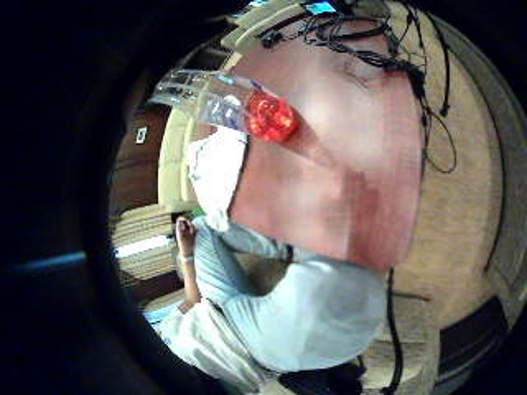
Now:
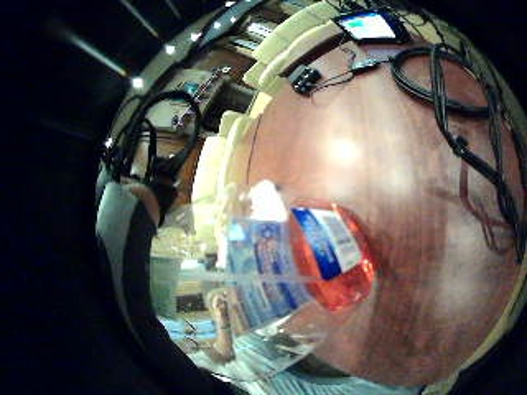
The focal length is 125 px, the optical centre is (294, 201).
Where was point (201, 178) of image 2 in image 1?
[169, 137]
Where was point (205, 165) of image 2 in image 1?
[172, 124]
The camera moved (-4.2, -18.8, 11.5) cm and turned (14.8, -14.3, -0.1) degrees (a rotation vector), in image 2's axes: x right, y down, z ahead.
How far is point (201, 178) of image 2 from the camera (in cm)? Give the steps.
Same point in image 1: (169, 137)
Lens distortion: too large to triangulate
Estimated depth ≈ 138.4 cm
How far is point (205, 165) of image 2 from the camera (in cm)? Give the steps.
Same point in image 1: (172, 124)
Lens distortion: too large to triangulate
Estimated depth ≈ 141.1 cm
